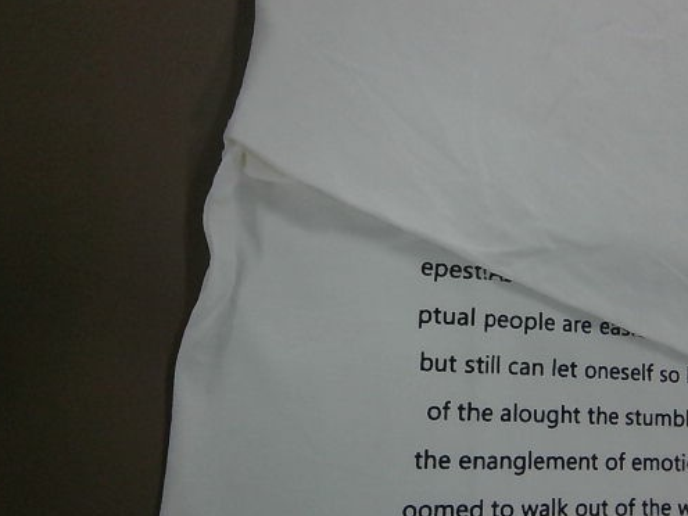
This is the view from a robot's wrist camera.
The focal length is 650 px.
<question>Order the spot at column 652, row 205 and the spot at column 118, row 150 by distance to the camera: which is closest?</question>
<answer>The spot at column 118, row 150</answer>
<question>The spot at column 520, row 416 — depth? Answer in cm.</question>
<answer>Around 30.2 cm</answer>
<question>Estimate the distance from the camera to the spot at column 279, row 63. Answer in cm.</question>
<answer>Around 30.4 cm</answer>
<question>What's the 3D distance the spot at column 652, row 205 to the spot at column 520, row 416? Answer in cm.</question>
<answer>Around 13.3 cm</answer>
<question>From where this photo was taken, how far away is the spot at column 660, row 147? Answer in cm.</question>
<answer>Around 33.9 cm</answer>
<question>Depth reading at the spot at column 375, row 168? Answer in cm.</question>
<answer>Around 30.5 cm</answer>
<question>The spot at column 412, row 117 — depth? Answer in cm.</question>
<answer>Around 31.3 cm</answer>
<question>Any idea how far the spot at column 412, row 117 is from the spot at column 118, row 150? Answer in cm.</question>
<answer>Around 13.4 cm</answer>
